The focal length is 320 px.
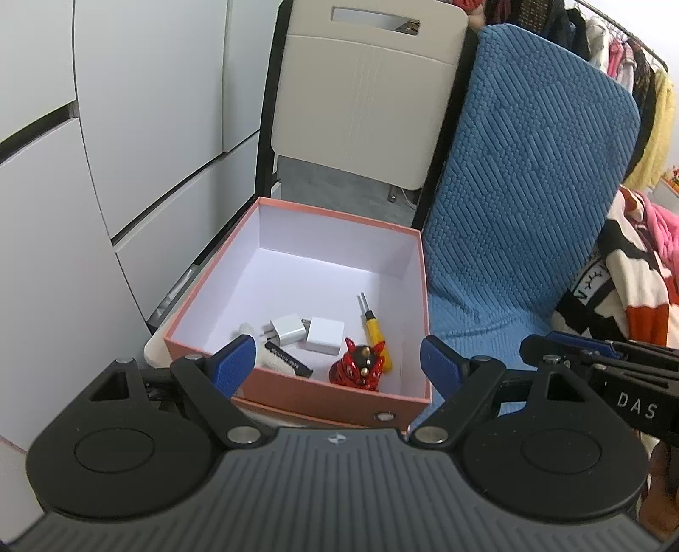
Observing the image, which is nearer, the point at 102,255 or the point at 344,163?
the point at 102,255

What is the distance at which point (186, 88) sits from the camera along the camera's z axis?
0.481 meters

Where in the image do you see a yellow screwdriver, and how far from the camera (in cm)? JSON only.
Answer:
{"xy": [374, 331], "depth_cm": 51.1}

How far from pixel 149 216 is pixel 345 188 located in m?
1.399

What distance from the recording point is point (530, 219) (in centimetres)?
52.0

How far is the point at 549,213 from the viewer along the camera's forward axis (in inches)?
19.83

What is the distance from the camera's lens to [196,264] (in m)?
0.743

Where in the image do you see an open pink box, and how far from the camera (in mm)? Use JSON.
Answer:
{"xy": [204, 297], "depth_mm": 428}

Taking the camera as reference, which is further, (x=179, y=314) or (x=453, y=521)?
(x=179, y=314)

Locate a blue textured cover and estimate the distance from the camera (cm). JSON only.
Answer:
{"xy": [531, 191], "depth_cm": 49.3}

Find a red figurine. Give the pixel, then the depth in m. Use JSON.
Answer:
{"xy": [359, 370], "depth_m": 0.395}

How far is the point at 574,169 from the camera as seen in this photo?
445 millimetres

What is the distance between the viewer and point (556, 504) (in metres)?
0.034

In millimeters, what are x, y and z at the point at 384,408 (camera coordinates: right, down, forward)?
(51, 157, 340)

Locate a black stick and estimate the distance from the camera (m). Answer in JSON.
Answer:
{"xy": [289, 360], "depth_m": 0.459}

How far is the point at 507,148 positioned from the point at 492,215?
0.127 meters

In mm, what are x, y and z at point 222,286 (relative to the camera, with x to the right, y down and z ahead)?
(-187, 27, 496)

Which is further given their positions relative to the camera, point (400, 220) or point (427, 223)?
point (400, 220)

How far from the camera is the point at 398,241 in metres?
0.592

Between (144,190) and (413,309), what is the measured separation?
1.641 feet

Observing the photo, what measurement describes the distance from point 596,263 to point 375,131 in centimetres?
55.0

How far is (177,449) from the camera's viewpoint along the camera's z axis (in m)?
0.052
